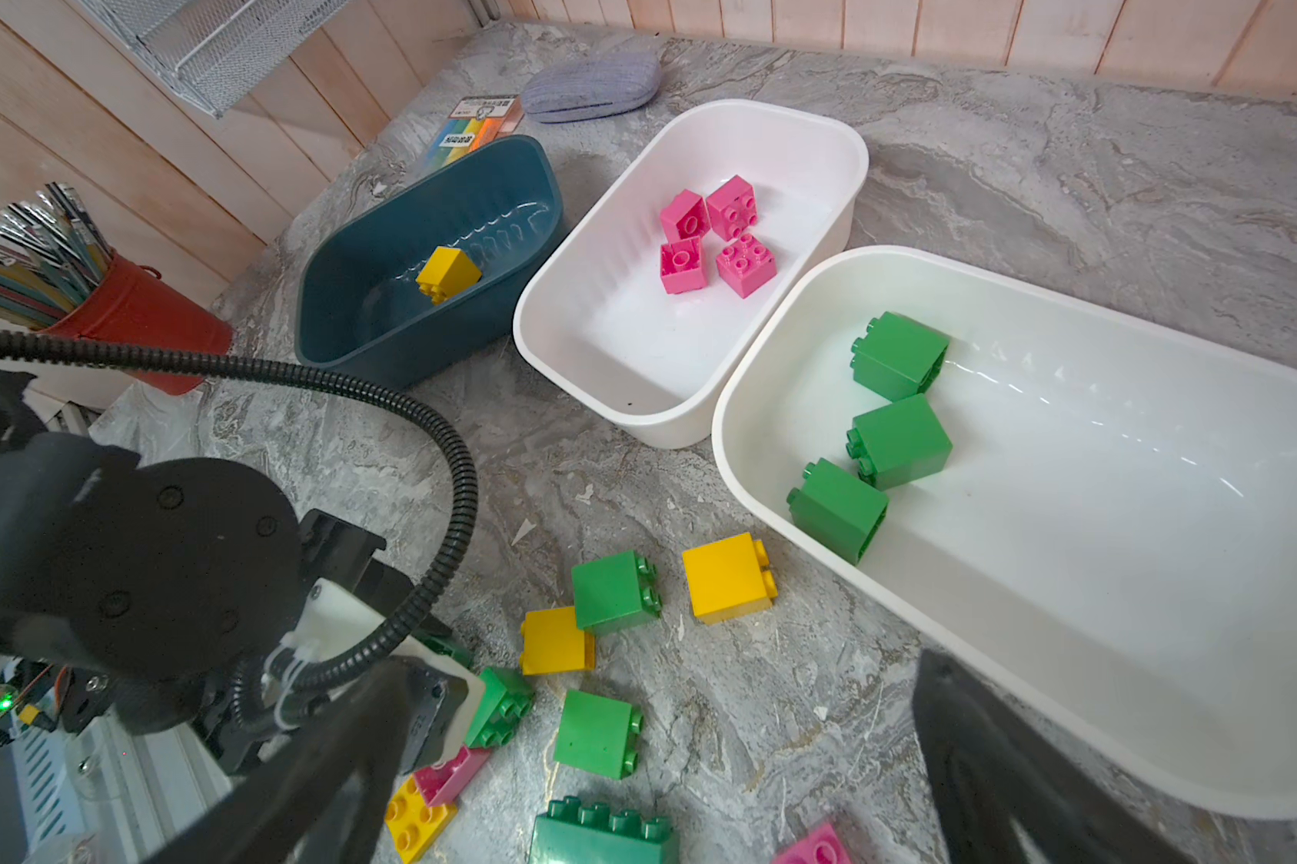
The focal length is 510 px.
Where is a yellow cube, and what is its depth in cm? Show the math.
Location: (732, 586)
Endpoints: (689, 590), (766, 568)
Apparent size = √((766 − 689)² + (590 − 568)²) = 80 px
True size ≈ 4.1 cm
Distance from the camera = focal length × true size ÷ apparent size = 510 × 4.1 ÷ 80 = 26.1 cm
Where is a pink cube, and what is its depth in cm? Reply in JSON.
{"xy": [732, 202], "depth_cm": 38.4}
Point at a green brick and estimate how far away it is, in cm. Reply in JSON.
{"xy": [839, 506], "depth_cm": 26.2}
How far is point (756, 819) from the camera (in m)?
0.243
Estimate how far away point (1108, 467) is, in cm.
26.1
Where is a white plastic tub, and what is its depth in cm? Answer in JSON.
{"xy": [1158, 548], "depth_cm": 24.0}
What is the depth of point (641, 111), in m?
0.531
